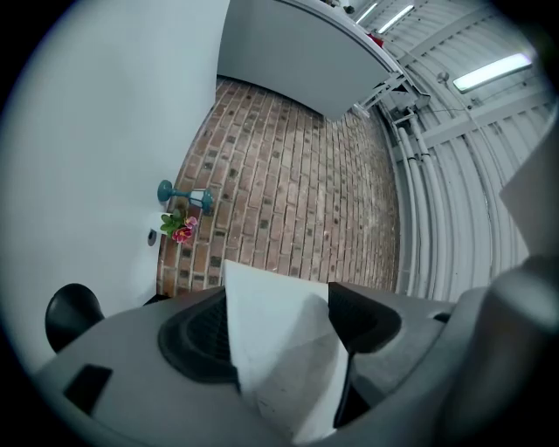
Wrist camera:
Between the spot at [396, 249] and the spot at [392, 162], the lens is nearest to the spot at [396, 249].
Looking at the spot at [397, 224] and the spot at [167, 183], the one further back is the spot at [397, 224].
The spot at [339, 200] and the spot at [303, 254] sit about 0.401 m from each other.
The range from the camera to the spot at [399, 211] is 1.126 m.
Measured from the camera, the farther of the spot at [303, 254] and the spot at [339, 200] is the spot at [339, 200].
